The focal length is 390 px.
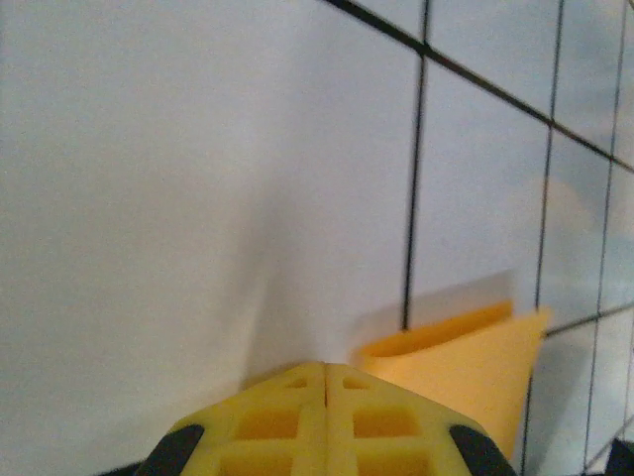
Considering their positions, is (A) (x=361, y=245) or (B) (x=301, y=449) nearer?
(B) (x=301, y=449)

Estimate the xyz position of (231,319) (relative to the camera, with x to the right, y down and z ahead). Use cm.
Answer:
(-1.7, 1.6, 8.0)

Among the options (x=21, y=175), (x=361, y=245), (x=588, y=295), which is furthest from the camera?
(x=588, y=295)

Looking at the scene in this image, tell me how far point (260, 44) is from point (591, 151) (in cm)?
21.7

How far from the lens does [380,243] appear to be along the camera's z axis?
0.355 ft

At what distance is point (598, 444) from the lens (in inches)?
10.59

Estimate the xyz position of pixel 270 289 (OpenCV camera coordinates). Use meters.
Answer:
(-0.010, 0.011, 0.086)

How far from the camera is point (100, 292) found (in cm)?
6.4

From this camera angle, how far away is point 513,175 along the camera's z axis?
0.516 ft

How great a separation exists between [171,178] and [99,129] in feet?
0.045

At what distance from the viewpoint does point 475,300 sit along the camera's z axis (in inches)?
5.67

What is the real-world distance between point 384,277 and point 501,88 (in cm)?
9.2

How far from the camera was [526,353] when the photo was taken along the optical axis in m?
0.170

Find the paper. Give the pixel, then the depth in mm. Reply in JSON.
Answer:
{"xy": [466, 372], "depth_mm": 140}

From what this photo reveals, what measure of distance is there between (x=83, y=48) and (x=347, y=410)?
0.074 m

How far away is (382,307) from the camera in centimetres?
11.0

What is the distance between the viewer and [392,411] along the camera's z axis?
0.071m
